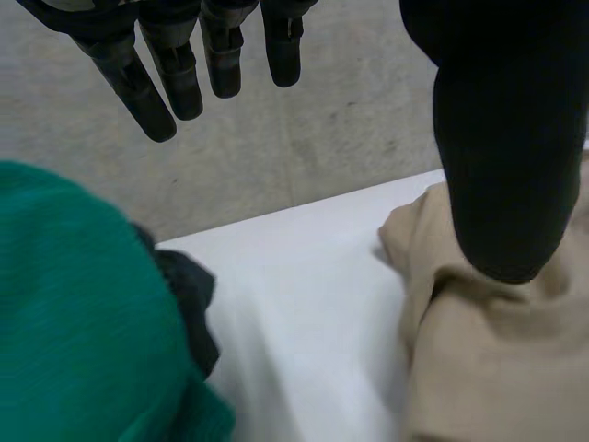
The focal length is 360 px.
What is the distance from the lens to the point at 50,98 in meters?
0.54

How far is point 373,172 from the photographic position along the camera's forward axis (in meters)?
0.73

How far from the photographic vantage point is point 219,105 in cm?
60.5

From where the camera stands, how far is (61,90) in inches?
21.20

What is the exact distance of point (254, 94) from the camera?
2.013 ft

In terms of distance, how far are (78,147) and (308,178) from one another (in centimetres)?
39.2

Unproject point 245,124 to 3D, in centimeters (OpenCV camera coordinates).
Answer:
(-8.7, -17.2, 62.7)

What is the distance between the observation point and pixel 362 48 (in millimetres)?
637

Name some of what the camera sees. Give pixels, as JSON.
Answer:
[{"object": "dark cloth", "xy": [189, 305]}]

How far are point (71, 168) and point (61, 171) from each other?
17mm

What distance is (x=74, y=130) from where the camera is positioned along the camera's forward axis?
56.2 cm

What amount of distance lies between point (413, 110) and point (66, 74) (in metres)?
0.60

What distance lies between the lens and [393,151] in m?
0.73

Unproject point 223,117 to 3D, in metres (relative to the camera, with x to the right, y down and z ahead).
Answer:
(-0.123, -0.181, 0.613)

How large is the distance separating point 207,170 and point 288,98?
190mm
